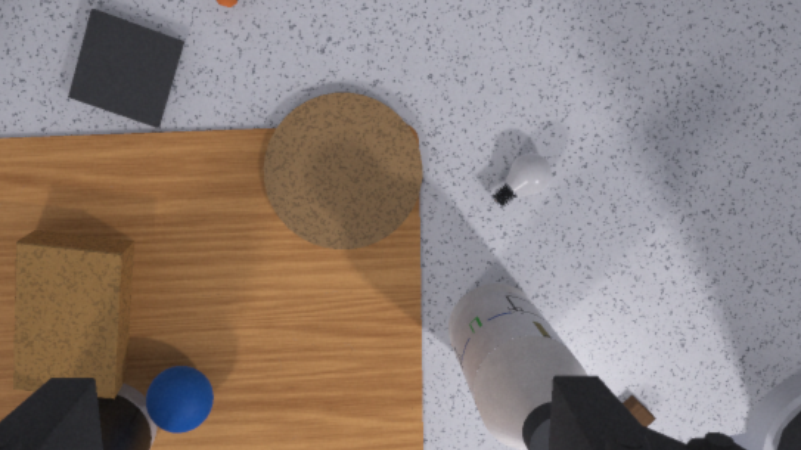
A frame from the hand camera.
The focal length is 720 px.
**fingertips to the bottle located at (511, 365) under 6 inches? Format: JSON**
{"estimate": false}

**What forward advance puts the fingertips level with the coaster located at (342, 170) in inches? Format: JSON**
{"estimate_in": 11.0}

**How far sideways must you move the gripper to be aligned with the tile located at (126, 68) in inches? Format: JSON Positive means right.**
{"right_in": -5.0}

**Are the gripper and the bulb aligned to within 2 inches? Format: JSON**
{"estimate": false}

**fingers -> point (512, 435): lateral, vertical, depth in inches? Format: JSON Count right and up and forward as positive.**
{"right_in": 3.1, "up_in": -4.3, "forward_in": 6.9}

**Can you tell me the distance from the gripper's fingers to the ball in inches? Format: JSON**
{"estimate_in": 11.4}

